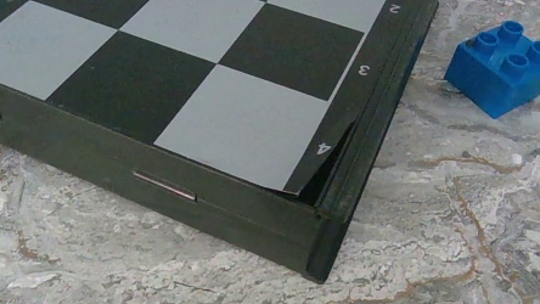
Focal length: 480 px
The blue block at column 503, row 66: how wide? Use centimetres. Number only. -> 4.0
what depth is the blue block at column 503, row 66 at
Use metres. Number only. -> 0.199
